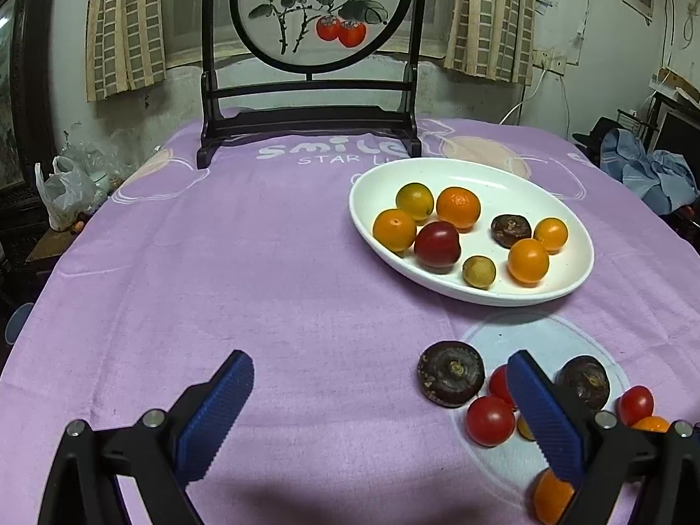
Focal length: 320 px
Hey, how wide's the red fruit at x=437, y=240? In centimeters, please. Number only.
3.5
What's farther from the viewpoint: the framed round painting or the dark brown fruit at x=452, y=373?
framed round painting
